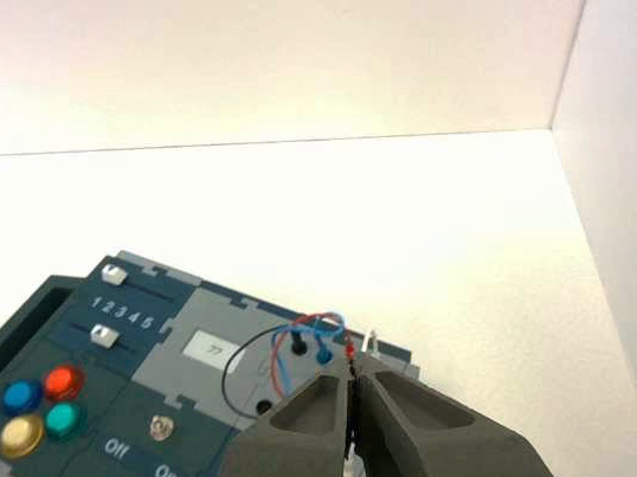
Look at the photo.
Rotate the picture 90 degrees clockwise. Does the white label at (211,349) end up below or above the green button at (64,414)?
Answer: below
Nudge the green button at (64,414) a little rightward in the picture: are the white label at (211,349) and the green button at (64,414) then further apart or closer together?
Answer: closer together
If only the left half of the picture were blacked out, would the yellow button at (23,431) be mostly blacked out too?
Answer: yes
